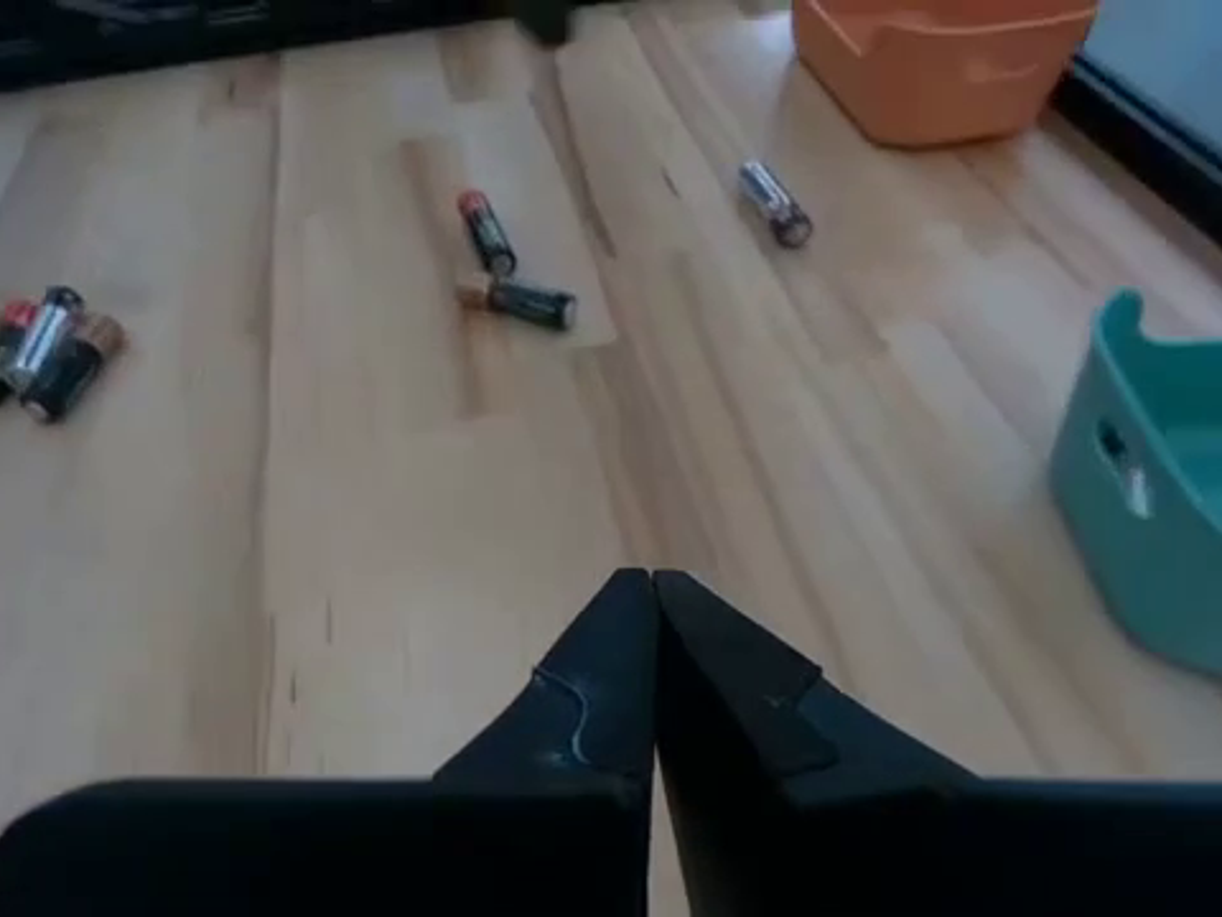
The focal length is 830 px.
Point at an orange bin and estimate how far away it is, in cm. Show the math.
Location: (938, 59)
Edge pixels: (813, 75), (1060, 75)
Span in the image = 1060 - 813 = 247 px
Physical span ~ 10.9 cm
Distance = focal length * physical span / span in the image = 830 * 10.9 / 247 = 36.6 cm
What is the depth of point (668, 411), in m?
0.293
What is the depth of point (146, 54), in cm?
49.2
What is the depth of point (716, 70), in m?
0.456
